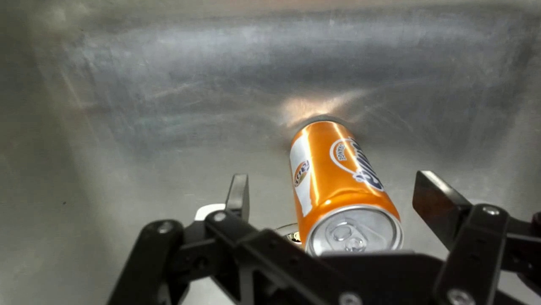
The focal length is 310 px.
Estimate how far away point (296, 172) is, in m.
0.22
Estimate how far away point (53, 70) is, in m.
0.20
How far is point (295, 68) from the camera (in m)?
0.23
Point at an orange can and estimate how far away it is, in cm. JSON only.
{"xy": [348, 218], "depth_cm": 16.3}
